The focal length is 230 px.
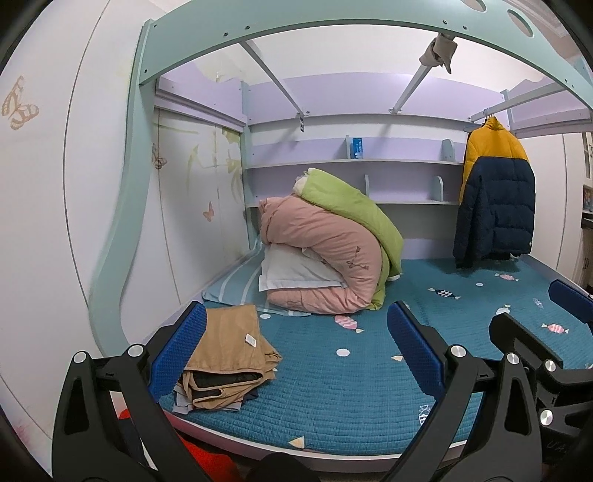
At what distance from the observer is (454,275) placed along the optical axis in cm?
106.6

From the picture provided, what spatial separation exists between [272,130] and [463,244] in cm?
133.1

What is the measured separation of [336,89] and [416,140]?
58.9 cm

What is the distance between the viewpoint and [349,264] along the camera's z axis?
85.8 cm

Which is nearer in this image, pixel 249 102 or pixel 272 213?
pixel 272 213

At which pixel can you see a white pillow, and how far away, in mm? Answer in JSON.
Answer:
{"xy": [292, 270], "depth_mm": 920}

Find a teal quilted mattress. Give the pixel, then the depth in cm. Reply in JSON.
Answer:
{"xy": [333, 393], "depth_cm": 50.9}

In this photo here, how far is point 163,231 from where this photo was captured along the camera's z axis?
75.5 cm

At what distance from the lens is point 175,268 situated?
2.678 ft

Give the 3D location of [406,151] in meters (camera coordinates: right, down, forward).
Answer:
(0.672, -0.544, 1.206)

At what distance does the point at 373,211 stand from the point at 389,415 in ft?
2.802

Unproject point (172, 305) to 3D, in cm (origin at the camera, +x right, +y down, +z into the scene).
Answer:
(-49.0, 26.0, 78.1)

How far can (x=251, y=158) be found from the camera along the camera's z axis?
1418 mm

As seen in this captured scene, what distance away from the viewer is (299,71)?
1.194 m

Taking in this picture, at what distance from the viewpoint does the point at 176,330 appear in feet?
0.277

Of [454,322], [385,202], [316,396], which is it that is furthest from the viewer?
[385,202]

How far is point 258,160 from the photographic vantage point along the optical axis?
1.422 meters

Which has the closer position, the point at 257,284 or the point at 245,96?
the point at 257,284

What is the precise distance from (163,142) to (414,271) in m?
1.421
